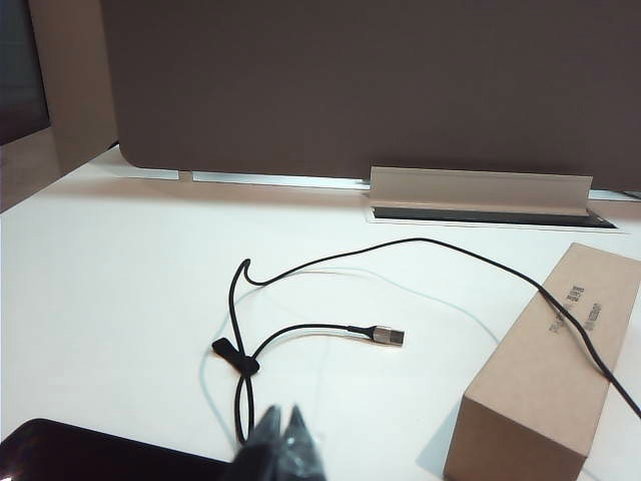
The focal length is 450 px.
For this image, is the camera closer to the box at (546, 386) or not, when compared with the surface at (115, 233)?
Yes.
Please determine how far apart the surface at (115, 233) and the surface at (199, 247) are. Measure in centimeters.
Roughly 11.9 centimeters in a straight line.
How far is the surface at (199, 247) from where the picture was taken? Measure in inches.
I'd estimate 22.5 inches.
